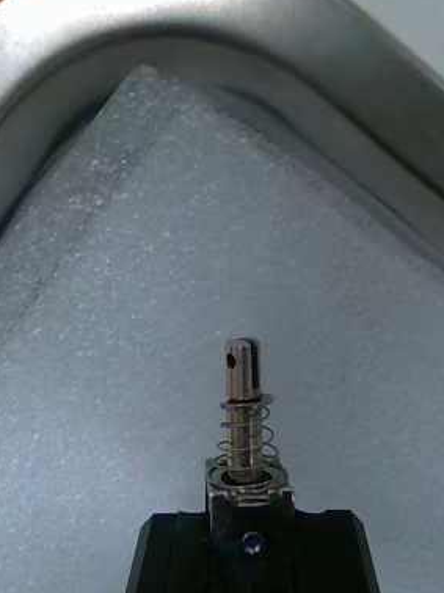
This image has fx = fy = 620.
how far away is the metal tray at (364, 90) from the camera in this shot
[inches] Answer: 3.2 inches, roughly.
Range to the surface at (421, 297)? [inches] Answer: Depth: 4.5 inches.
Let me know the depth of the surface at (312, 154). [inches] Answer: Maybe 4.1 inches.
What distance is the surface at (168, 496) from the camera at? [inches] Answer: Its depth is about 4.9 inches.
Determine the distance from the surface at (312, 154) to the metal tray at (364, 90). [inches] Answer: 0.9 inches
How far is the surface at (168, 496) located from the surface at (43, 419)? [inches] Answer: Around 1.1 inches.
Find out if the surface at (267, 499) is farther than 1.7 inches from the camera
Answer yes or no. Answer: yes
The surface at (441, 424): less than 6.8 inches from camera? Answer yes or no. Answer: yes
